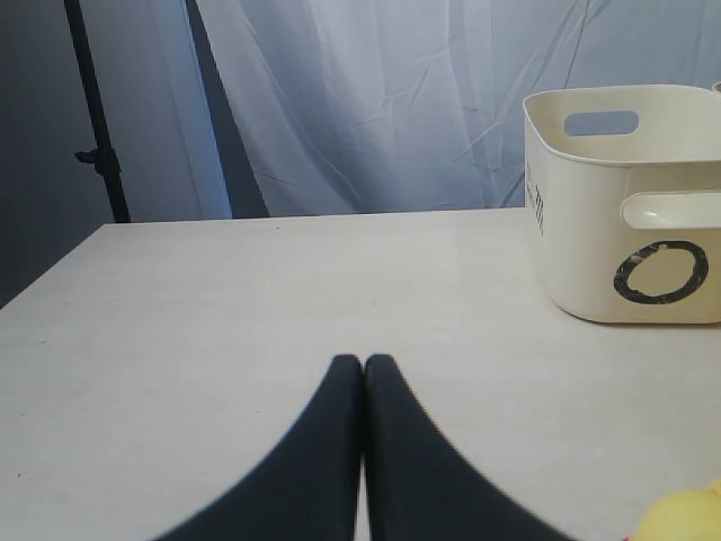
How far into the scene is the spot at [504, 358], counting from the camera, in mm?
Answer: 431 mm
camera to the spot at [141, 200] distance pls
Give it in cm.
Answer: 103 cm
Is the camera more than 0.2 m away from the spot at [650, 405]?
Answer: Yes
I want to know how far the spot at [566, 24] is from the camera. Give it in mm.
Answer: 708 mm
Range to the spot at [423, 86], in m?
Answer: 0.78 m
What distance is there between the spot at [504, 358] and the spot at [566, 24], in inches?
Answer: 19 in
